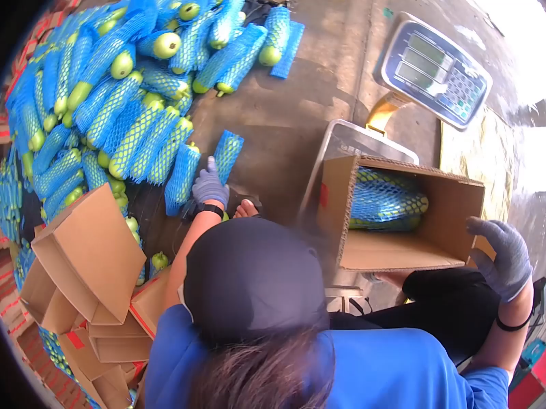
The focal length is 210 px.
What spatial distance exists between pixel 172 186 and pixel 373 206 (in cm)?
53.8

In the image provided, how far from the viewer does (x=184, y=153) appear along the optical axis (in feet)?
1.819

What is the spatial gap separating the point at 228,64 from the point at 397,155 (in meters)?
0.554

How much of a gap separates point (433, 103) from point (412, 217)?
277 millimetres

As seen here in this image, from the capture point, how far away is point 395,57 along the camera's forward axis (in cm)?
24.7

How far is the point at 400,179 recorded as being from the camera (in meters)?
0.450

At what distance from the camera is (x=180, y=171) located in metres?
0.564

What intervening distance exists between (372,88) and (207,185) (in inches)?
23.42

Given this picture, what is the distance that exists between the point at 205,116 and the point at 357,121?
1.574 feet

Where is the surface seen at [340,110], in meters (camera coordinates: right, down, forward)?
(0.199, -0.290, 0.574)

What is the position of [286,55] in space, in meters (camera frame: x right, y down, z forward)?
(0.028, -0.481, 0.548)

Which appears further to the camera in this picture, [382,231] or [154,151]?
[154,151]

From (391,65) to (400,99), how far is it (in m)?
0.175

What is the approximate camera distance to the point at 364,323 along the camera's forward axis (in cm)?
36.7

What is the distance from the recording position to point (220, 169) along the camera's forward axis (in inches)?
22.68

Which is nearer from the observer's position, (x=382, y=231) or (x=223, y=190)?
(x=382, y=231)

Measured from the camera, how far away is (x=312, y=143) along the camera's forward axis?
59.3 centimetres

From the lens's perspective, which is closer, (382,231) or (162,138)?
(382,231)

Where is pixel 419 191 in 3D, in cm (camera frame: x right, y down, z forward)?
(36.9, -3.7, 43.8)

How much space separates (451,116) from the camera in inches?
10.89

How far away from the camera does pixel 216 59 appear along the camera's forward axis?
48.1 centimetres
